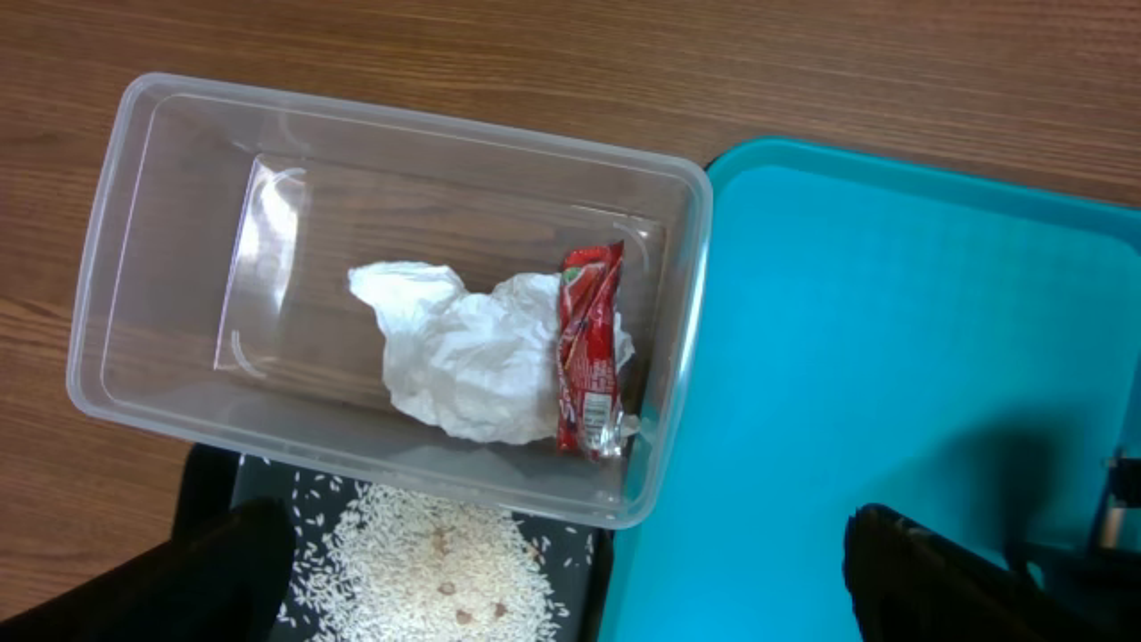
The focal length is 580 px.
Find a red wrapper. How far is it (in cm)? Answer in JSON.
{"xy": [592, 266], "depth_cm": 36.0}
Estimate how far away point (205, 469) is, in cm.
37.1
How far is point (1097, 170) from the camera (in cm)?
36.3
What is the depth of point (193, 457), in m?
0.362
